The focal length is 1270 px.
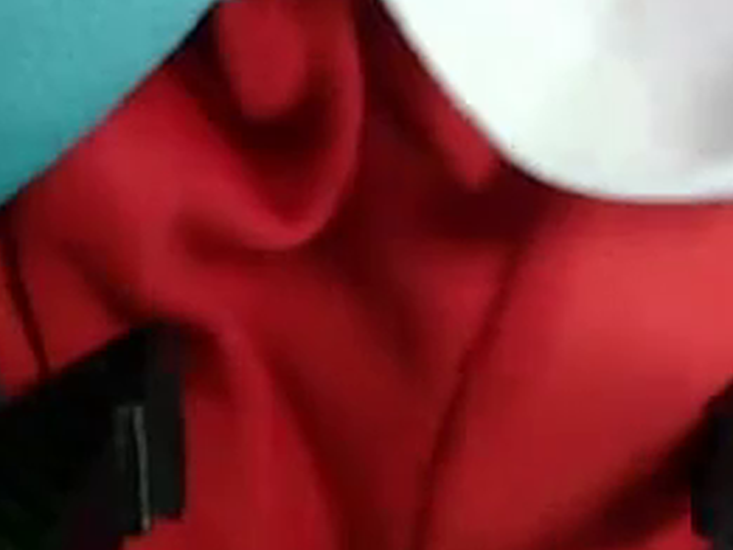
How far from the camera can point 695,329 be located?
130 mm

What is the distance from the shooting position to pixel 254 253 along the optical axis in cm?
13.2

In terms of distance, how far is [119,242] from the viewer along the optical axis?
0.125 m

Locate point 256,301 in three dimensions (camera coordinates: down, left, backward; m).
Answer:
(0.003, 0.012, -0.135)

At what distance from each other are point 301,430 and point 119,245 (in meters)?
0.029

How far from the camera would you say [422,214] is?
13.3 cm

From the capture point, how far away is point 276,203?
12.8 centimetres

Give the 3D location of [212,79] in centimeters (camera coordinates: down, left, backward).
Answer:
(-2.0, 1.6, -12.6)

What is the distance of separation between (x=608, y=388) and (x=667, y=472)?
0.011 metres

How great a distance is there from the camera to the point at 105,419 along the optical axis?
0.115 m

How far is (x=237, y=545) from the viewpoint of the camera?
0.456 ft

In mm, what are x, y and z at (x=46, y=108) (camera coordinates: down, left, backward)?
(-14, 26, -101)

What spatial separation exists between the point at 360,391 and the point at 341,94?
1.29 inches

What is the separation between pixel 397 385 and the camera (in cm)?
13.5

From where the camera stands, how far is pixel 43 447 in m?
0.111

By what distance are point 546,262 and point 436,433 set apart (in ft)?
0.071
